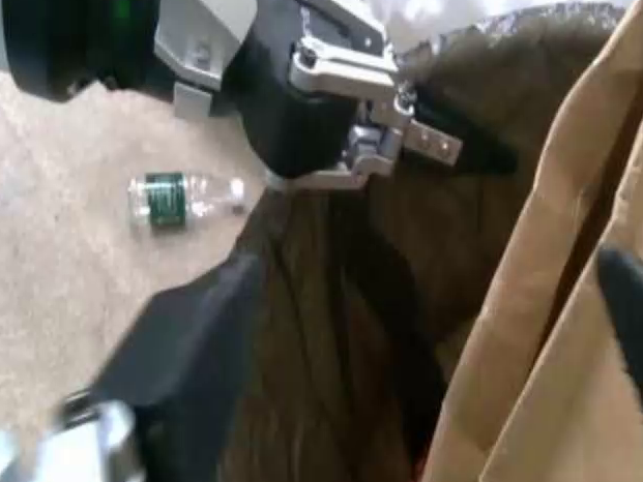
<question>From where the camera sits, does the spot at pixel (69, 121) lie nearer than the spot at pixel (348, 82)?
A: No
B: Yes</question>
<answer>A</answer>
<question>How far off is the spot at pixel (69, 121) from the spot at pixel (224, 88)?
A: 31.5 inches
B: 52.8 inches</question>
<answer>A</answer>
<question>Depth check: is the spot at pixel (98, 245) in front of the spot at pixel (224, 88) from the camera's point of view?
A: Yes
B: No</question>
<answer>B</answer>
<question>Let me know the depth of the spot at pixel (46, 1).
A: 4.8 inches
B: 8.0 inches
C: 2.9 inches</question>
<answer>B</answer>
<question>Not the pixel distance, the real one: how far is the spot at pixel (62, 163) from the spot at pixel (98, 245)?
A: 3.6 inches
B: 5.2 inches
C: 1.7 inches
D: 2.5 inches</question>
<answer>B</answer>
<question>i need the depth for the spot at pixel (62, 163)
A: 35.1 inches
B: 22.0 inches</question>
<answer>A</answer>
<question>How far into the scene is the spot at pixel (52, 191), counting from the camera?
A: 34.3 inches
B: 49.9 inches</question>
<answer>A</answer>
